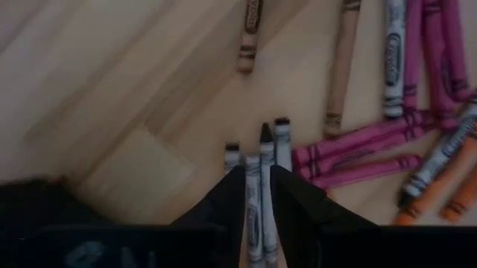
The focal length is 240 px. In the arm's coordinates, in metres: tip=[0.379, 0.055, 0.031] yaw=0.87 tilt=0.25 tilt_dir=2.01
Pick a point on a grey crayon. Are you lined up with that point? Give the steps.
Grey crayon: pixel (258, 195)
Going straight down, the gripper lands at: (252, 163)
Gap right in the picture ≈ 0.003 m
Gap up in the picture ≈ -0.019 m
Picture right, in the arm's axes = (cos(yaw), sin(yaw)) = (cos(0.87), sin(0.87)) = (0.645, 0.764)
Picture up, in the arm's axes = (-sin(yaw), cos(yaw)) = (-0.764, 0.645)
Move = gap right × picture right + gap up × picture up = 0.003 × (0.645, 0.764) + (-0.019) × (-0.764, 0.645) = (0.016, -0.010) m
Target = tip + move = (0.379, 0.055) + (0.016, -0.010) = (0.395, 0.045) m
Length of the move = √(0.016² + (-0.010)²) = 0.019 m
Lined up (within 0.02 m)? 0.019 < 0.02, so yes
